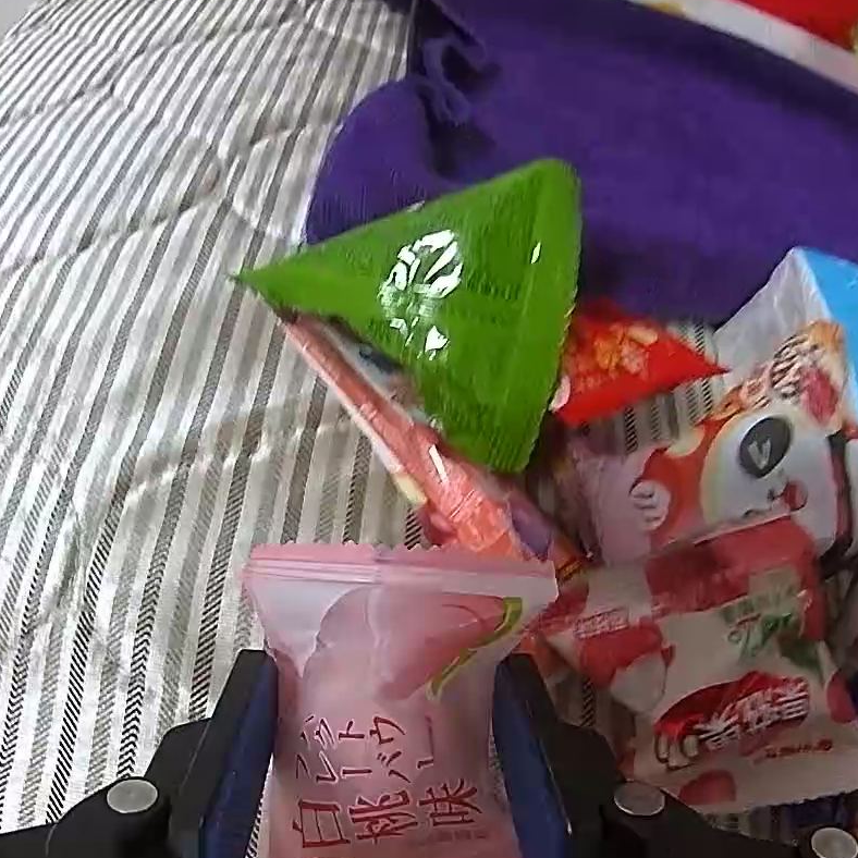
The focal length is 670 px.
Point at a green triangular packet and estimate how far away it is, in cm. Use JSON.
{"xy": [461, 303], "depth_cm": 14.4}
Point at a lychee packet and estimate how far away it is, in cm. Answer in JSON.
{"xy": [720, 674], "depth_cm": 12.0}
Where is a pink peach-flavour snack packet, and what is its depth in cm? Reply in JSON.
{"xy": [390, 739], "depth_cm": 9.9}
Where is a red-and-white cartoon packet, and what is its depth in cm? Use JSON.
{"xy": [732, 456], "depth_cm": 13.2}
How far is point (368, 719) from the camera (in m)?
0.10
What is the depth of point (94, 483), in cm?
17.0
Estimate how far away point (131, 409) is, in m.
0.18
